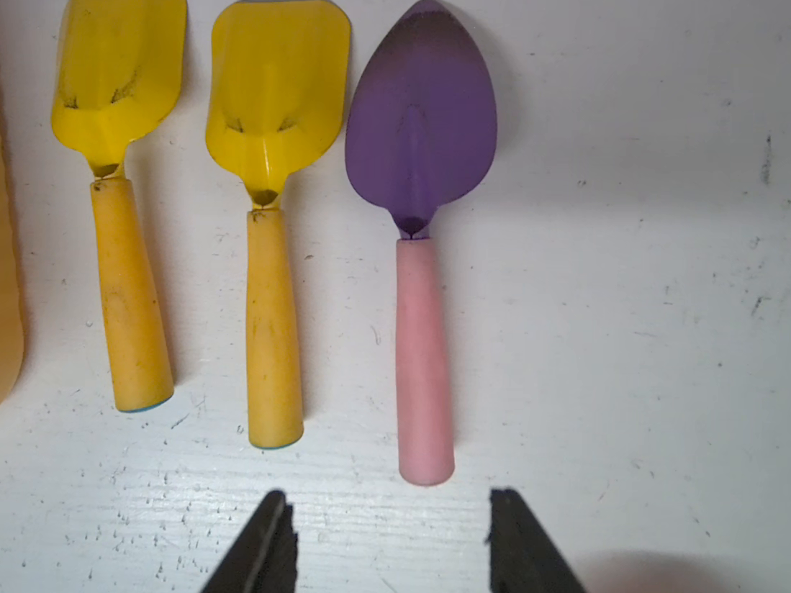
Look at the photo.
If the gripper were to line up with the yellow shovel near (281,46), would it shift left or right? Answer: Left
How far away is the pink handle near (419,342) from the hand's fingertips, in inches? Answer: About 4.7 inches
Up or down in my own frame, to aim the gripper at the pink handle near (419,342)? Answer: Down
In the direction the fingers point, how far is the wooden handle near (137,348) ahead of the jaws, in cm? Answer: About 11.4 centimeters
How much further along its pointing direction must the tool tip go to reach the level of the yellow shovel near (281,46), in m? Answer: About 0.184 meters
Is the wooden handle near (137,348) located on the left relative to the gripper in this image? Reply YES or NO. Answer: YES
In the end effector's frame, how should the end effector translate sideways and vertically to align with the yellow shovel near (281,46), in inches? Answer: Left 2.1 inches; up 2.4 inches
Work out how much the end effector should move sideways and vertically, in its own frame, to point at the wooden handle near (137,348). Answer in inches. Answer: Left 4.5 inches; down 2.1 inches
